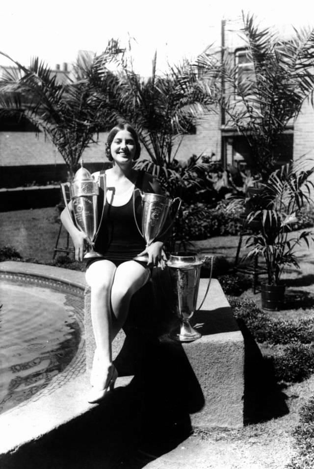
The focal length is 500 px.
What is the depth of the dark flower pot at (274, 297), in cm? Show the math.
Opposite edges: (272, 284), (272, 311)
Actual size ~ 31.4 cm
Size in the image = 311 - 284 = 27 px
Depth = focal length * actual size / size in the image = 500 * 31.4 / 27 = 581.5 cm
